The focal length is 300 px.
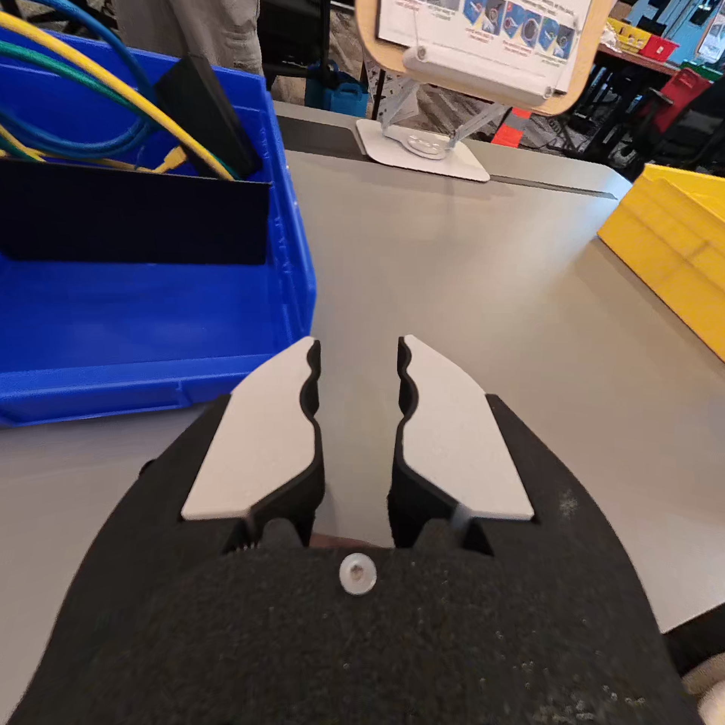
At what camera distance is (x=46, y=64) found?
0.532 ft

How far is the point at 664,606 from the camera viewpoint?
7.72 inches

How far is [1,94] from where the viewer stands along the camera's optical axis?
0.242m

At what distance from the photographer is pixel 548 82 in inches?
16.40

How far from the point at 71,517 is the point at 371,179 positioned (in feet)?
1.556

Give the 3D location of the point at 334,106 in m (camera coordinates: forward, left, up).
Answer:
(1.892, 0.175, 1.594)

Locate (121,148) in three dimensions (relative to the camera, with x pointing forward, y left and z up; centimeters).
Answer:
(27.0, 21.4, 18.9)

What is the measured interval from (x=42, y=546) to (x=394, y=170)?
1.797ft

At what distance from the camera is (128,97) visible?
0.535ft

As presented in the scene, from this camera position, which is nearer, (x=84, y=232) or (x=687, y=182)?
(x=84, y=232)

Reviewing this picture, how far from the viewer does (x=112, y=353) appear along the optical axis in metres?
0.207

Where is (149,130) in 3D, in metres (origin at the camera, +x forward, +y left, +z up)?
(0.266, 0.186, 0.203)

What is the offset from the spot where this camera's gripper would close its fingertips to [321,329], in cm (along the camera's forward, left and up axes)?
(12.0, 3.4, 1.8)

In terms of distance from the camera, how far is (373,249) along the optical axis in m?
0.345

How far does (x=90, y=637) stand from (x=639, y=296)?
0.581 metres

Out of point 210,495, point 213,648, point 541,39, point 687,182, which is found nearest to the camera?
point 213,648

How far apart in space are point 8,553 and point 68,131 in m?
0.337

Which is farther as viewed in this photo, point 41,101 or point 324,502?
point 41,101

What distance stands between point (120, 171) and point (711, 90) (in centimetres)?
327.1

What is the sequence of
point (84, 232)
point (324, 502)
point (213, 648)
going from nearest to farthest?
point (213, 648) → point (324, 502) → point (84, 232)

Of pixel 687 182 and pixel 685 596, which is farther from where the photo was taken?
pixel 687 182

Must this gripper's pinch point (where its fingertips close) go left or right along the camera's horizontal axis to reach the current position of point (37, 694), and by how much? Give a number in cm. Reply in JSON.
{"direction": "left", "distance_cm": 4.2}

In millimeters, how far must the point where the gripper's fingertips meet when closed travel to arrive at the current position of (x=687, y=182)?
649

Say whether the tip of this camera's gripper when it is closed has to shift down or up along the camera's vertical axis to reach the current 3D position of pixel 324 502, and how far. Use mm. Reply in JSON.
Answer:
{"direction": "down", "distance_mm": 95}

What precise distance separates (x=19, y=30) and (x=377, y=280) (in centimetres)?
25.9

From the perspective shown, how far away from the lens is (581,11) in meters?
0.395

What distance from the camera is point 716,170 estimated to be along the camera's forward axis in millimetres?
2712
